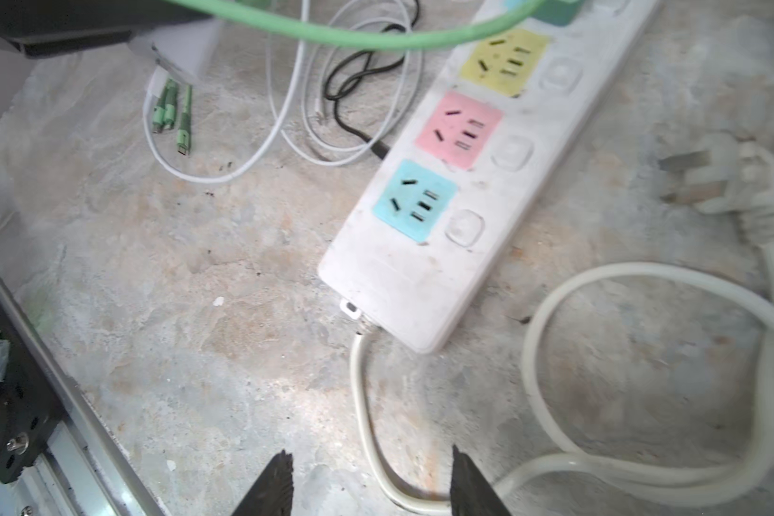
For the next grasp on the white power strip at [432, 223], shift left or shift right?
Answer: right
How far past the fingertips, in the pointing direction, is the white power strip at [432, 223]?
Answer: roughly 9.9cm
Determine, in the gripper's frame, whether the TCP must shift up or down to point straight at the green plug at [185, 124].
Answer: up
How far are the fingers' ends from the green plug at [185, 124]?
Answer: roughly 30.7cm
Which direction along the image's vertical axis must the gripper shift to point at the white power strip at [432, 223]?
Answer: up
